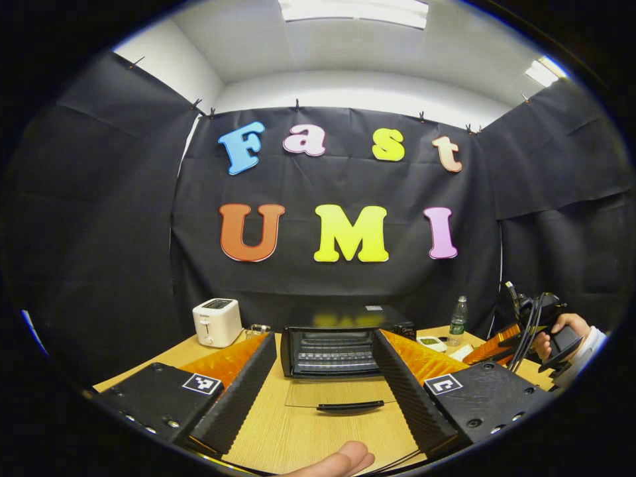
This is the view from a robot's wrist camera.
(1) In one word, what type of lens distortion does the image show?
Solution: Fisheye
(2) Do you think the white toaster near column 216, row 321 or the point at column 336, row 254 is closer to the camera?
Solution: The white toaster near column 216, row 321.
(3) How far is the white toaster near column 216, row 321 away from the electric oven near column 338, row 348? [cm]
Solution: ~39.2 cm.
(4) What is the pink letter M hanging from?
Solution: The M is yellow; it's on a black curtain.
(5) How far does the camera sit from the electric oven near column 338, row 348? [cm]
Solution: ~57.0 cm.
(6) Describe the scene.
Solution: A two-jawed gripper reaches over a wooden table holding a black oven, a white toaster and a bottle. Black curtains hang behind, with colorful letters spelling "Fast UMI". Part of a hand shows at the bottom, and another hand holds a dark device at the right.
